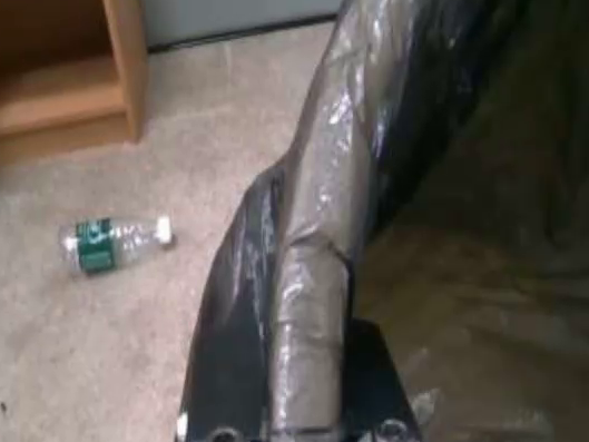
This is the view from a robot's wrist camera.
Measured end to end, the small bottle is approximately 17.0 cm.
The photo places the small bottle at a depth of 85.1 cm.
